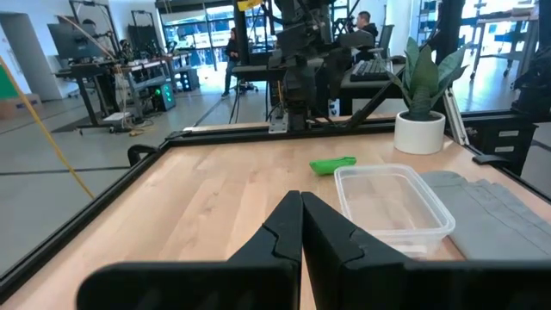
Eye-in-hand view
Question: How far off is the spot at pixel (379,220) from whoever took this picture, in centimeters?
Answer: 41 cm

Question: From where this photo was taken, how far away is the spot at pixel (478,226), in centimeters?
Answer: 36 cm

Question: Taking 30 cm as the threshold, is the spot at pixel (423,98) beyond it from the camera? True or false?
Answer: true

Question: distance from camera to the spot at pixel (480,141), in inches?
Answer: 28 in

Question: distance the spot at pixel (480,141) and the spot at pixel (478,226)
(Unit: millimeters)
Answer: 474 mm

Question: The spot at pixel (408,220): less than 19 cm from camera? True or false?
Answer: false

